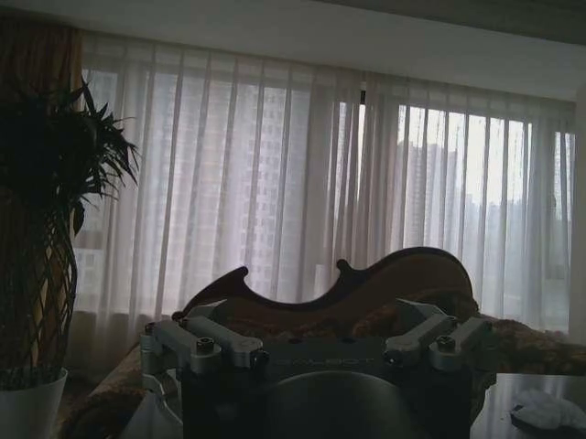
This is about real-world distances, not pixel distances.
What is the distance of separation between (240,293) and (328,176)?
1.14 meters

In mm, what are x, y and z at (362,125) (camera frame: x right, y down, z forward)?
(511, -739, 2716)

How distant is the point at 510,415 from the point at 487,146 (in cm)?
272.9

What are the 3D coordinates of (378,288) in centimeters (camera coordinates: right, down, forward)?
(46.6, 36.0, 199.3)

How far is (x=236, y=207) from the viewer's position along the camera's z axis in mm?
2524

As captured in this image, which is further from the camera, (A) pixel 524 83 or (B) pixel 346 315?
(A) pixel 524 83

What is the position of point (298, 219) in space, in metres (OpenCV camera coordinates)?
(0.027, -0.026, 2.588)

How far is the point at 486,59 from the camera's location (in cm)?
218.9

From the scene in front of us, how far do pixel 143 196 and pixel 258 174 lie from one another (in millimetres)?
799

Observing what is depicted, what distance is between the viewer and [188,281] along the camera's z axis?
8.058 ft

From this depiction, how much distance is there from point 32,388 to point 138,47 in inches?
83.84

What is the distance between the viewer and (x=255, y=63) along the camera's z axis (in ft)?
8.46

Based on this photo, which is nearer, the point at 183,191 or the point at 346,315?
the point at 346,315

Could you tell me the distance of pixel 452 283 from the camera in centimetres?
202.8

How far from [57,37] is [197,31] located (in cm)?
90.9

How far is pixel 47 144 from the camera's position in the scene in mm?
1589

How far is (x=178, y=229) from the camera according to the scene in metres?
2.46

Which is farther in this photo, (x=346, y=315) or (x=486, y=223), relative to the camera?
(x=486, y=223)

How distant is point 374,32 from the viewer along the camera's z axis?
1995 millimetres

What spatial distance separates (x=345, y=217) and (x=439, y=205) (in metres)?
0.76

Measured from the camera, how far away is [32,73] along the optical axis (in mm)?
2217
